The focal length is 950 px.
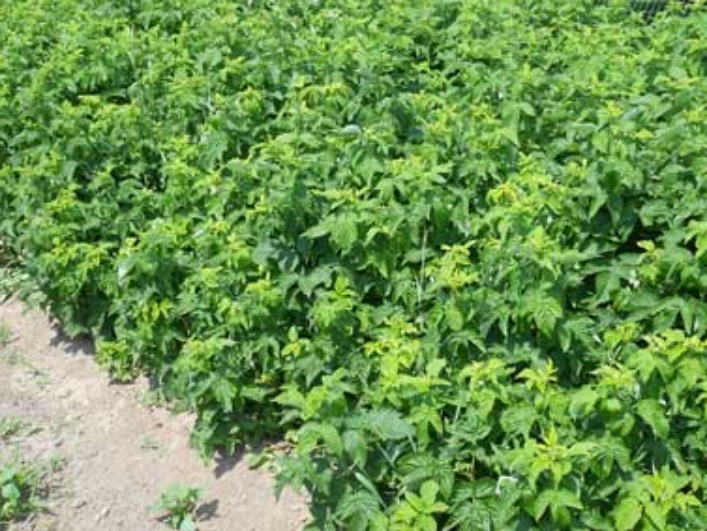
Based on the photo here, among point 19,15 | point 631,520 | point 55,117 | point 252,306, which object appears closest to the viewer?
point 631,520

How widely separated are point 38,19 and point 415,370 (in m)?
4.37

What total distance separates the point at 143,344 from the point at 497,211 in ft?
5.11

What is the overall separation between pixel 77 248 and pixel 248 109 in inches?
38.4

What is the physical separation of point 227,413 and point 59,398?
102 cm

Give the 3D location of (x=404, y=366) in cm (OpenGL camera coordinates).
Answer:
(15, -30, -282)

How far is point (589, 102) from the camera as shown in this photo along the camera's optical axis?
3.85m

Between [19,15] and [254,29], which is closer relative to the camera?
[254,29]

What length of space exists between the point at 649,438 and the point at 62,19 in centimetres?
507

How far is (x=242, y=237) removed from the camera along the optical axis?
356 centimetres

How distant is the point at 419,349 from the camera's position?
2.85 meters

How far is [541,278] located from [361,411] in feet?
2.19

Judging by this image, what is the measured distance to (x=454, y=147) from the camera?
12.3 ft

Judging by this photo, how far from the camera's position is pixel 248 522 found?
3.29m

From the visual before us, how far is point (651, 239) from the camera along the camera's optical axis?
3.33m

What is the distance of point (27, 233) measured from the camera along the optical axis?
4.30m

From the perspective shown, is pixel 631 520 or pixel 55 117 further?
pixel 55 117

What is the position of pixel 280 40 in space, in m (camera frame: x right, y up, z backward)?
(-0.38, 1.17, -4.92)

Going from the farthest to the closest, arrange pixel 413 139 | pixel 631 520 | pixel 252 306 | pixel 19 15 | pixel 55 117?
1. pixel 19 15
2. pixel 55 117
3. pixel 413 139
4. pixel 252 306
5. pixel 631 520

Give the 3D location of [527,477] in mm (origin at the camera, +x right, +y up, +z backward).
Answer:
(436, -529, -2380)

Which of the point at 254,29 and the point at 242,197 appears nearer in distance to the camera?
the point at 242,197

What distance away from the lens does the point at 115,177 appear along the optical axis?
4616 millimetres

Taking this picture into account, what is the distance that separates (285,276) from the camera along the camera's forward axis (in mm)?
3364
